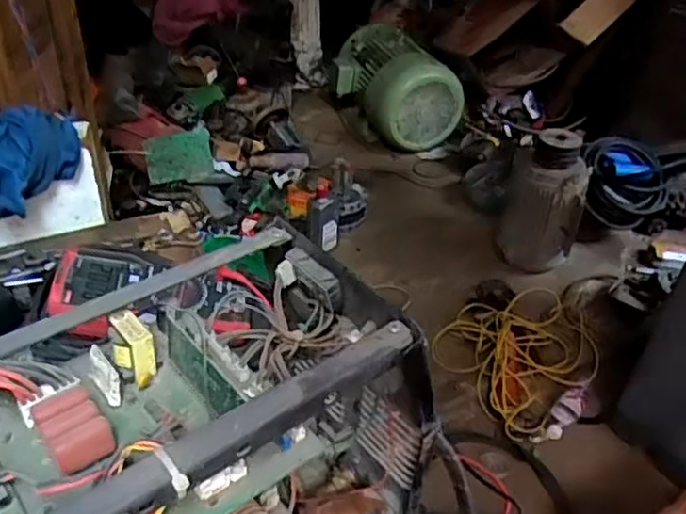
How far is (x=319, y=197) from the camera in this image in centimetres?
154.6

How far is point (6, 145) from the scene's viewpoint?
24.69 inches

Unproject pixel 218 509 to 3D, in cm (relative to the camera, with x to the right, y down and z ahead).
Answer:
(-5.7, 11.5, 30.3)

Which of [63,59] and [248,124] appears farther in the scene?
[248,124]

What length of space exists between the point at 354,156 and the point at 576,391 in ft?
2.604

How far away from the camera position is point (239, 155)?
5.210ft

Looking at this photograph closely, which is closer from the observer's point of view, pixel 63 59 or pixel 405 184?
pixel 63 59

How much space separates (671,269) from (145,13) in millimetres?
1355

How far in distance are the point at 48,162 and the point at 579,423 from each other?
121.9cm

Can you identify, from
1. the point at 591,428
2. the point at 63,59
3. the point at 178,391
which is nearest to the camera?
the point at 178,391

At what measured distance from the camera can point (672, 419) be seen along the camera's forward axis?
1339 mm

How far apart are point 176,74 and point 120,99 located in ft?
0.460

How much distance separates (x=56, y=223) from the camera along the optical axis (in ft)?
2.335

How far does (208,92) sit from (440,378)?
842mm

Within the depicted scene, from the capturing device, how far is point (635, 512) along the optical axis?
53.89 inches

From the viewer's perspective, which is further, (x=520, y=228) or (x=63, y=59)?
(x=520, y=228)

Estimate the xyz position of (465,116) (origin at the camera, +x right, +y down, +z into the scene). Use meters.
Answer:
(0.309, -0.355, 1.698)

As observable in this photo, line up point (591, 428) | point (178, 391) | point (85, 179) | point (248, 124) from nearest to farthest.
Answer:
1. point (178, 391)
2. point (85, 179)
3. point (591, 428)
4. point (248, 124)

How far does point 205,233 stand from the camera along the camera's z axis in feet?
5.220

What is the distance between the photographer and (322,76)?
173.5cm

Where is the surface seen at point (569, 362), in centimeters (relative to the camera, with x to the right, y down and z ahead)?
(50.0, 23.4, 149.7)

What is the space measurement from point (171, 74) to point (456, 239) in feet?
2.573

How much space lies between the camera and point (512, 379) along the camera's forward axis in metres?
1.450
